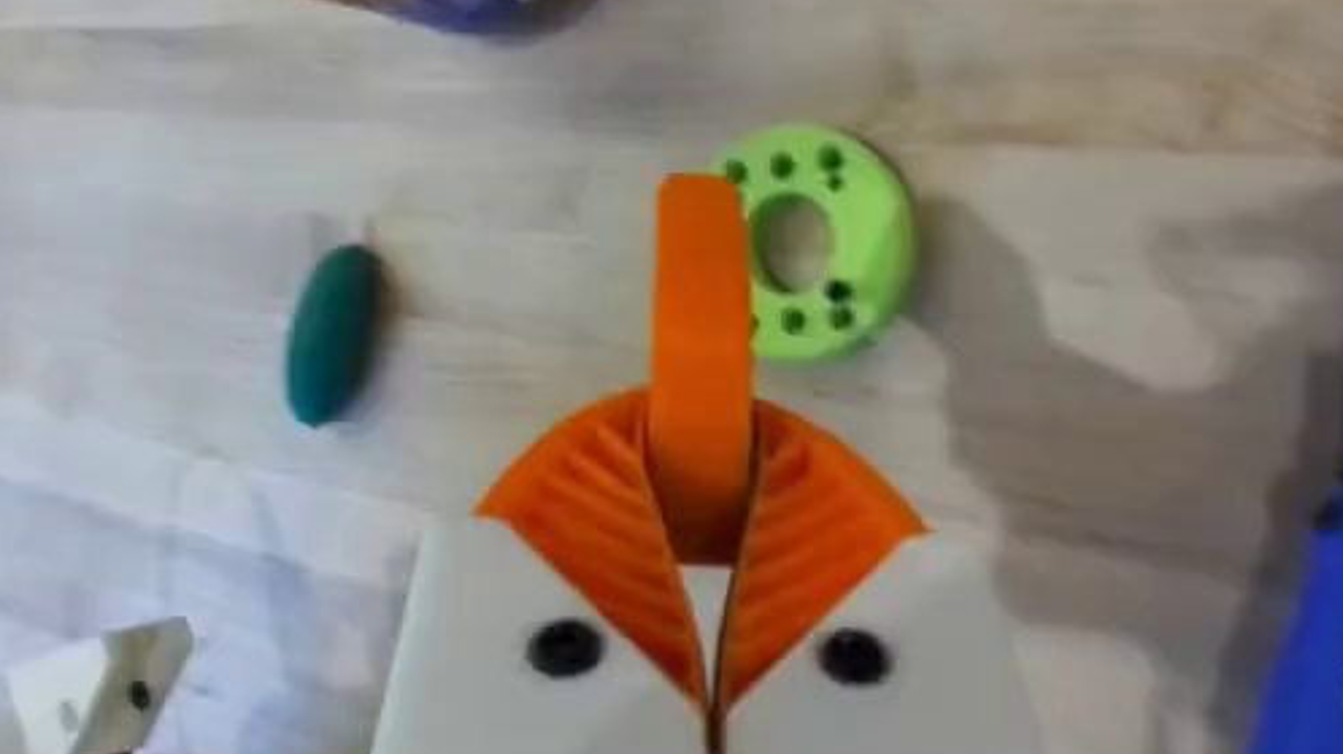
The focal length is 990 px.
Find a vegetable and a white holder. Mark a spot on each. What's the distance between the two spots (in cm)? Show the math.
Vegetable: pixel (328, 331), depth ≈ 46.6 cm
White holder: pixel (77, 733), depth ≈ 32.9 cm
Offset across the image ≈ 14.7 cm
Depth offset = 46.6 − 32.9 = 13.7 cm
Straight-line distance = √(offset across the image² + depth offset²) = √(14.7² + 13.7²) = 20.1 cm
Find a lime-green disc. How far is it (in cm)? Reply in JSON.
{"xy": [825, 247], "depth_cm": 38.4}
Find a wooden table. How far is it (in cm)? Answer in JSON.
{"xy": [1171, 87], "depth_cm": 33.2}
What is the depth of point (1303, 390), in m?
0.320
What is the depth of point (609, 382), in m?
0.432
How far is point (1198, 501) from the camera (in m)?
0.335
